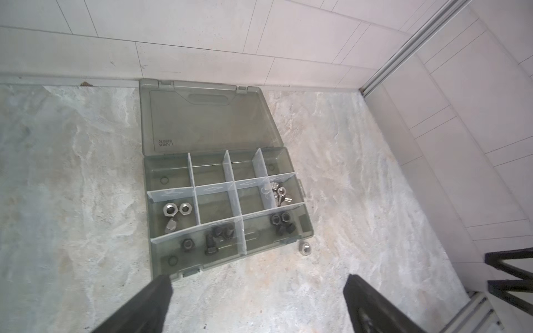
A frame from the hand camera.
**Question:** Horizontal direction for moving the small silver nut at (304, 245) to the lid? (left/right)
**Answer:** Left.

**Question:** Which vertical direction in the frame gets the lid over to the small silver nut?
**Answer:** Down.

